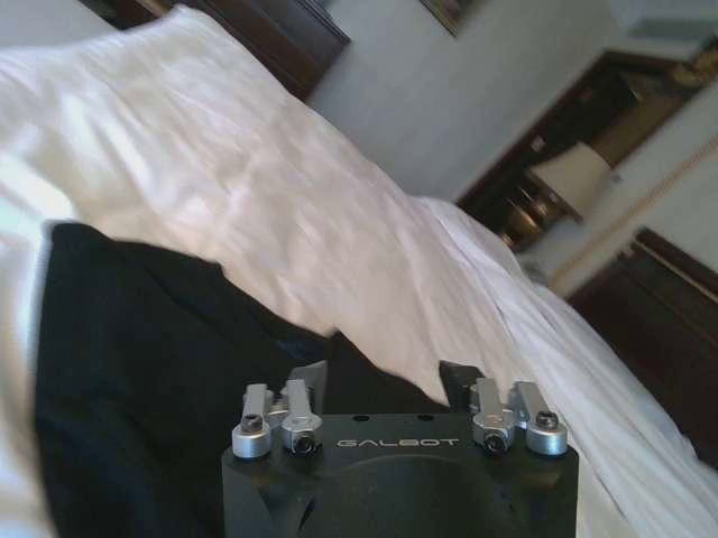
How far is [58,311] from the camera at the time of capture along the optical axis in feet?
0.88

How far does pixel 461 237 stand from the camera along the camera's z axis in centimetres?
153.8

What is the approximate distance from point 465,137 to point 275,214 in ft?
10.98

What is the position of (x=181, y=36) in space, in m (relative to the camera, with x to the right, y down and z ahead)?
(-0.425, -0.565, 1.033)

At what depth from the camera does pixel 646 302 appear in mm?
2009

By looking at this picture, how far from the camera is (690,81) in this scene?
251.8 cm

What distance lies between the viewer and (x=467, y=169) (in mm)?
3792

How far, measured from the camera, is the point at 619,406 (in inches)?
39.71

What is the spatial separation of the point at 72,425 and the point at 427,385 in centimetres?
45.0

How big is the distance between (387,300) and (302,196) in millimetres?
237

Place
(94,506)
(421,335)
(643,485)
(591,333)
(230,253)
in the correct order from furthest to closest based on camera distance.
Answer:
(591,333) → (643,485) → (421,335) → (230,253) → (94,506)

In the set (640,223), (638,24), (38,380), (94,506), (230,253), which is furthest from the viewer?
(638,24)

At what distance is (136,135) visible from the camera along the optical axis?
0.52 m

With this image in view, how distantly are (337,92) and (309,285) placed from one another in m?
3.13

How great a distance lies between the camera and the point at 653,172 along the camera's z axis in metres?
2.41

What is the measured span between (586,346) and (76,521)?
53.14 inches

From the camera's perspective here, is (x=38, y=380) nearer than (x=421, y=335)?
Yes

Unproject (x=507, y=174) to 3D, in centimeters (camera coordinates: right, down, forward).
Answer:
(121.7, -84.9, 368.7)

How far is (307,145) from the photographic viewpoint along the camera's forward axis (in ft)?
3.46

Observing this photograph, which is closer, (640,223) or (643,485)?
(643,485)

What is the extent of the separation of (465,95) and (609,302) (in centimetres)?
206.3

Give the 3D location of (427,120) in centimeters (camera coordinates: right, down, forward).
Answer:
(53.1, -124.6, 353.8)

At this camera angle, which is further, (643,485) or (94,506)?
(643,485)
